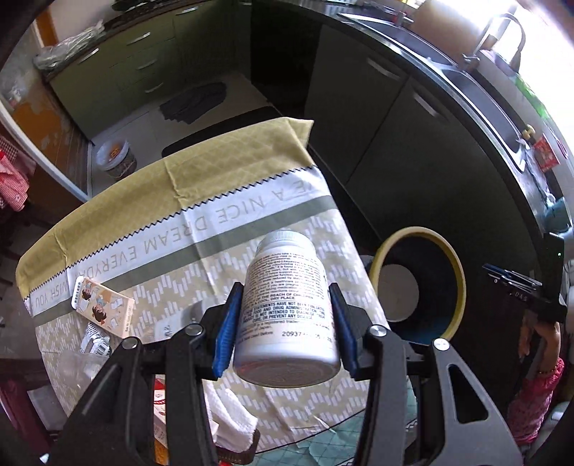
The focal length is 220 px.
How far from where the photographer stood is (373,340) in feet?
0.231

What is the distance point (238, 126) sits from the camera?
1.224 m

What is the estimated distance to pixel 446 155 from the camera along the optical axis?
18.13 inches

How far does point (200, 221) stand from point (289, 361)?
0.779 ft

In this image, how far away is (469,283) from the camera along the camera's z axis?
551 mm

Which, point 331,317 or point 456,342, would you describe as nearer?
point 331,317

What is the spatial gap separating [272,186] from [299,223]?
0.064m

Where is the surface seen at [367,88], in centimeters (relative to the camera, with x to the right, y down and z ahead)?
(27.3, -48.2, 57.4)

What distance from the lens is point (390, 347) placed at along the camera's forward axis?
0.064m

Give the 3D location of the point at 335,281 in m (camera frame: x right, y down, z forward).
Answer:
(0.062, 0.058, 0.263)

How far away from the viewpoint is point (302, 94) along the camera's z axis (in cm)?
89.9

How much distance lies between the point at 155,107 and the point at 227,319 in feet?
5.933

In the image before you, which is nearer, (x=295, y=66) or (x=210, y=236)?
(x=210, y=236)

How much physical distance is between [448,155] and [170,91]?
5.632ft

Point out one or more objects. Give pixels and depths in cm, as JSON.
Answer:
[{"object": "yellow-and-white printed cloth", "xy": [187, 222], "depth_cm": 26.9}, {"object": "flat illustrated card packet", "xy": [104, 305], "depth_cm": 20.7}]

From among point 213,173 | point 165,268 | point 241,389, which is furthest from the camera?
point 213,173

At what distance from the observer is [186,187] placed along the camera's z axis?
0.279m

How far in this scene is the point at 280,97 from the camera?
108.4 cm
